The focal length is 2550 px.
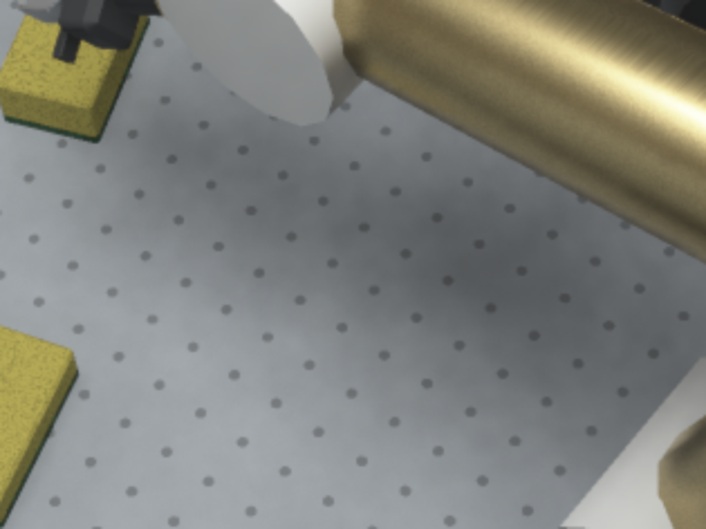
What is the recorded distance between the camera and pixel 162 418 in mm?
1333

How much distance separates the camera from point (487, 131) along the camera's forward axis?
0.992 meters

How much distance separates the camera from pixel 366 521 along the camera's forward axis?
1299 mm

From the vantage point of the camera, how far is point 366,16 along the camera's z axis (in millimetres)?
1021

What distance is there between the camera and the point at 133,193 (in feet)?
4.606

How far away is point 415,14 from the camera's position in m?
1.002

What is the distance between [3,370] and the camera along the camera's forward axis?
4.333 ft

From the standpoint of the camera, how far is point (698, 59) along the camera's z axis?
3.069ft
